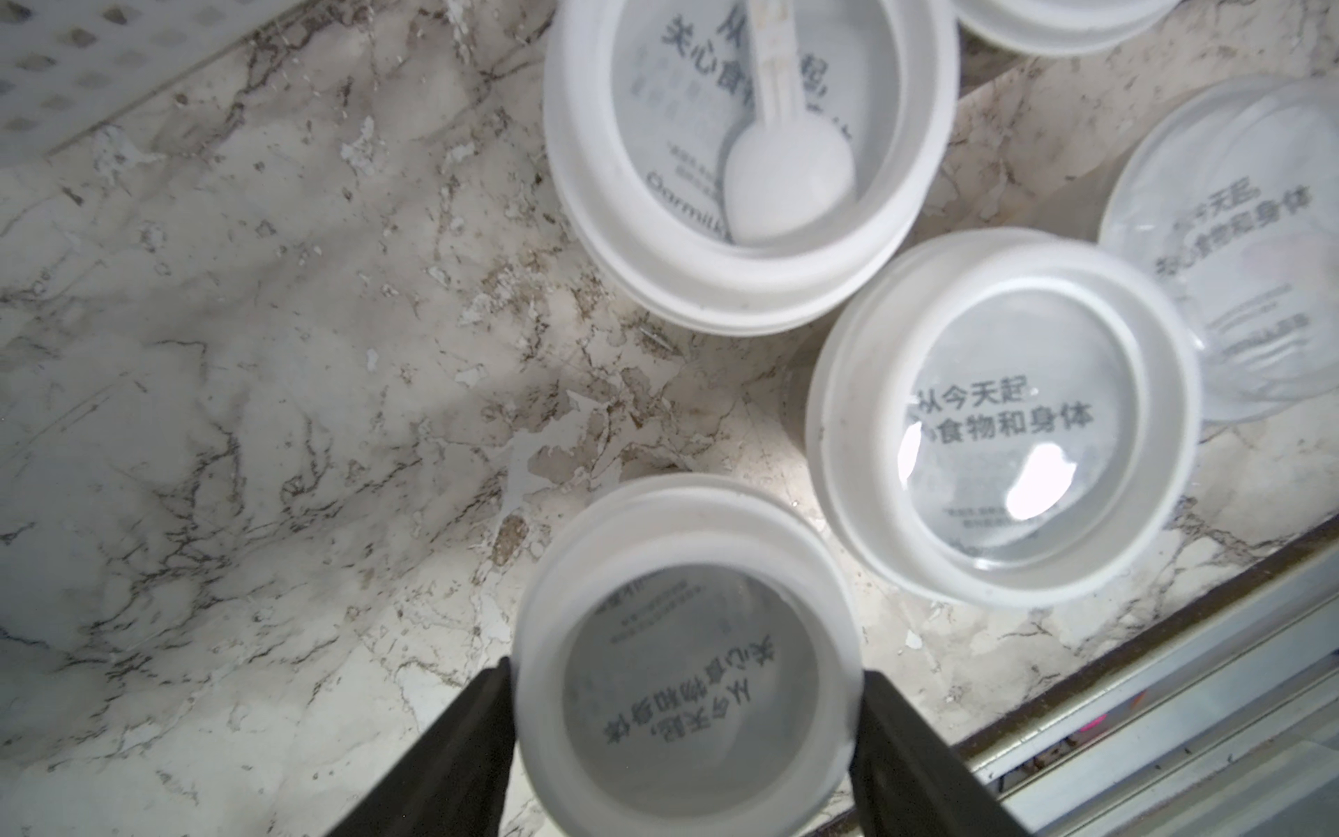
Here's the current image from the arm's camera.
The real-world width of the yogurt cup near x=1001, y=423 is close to 6.8 centimetres.
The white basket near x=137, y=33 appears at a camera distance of 12.6 centimetres.
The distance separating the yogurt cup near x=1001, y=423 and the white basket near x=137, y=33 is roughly 23.2 centimetres.
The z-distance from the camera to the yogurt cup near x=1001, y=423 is 9.0 centimetres.
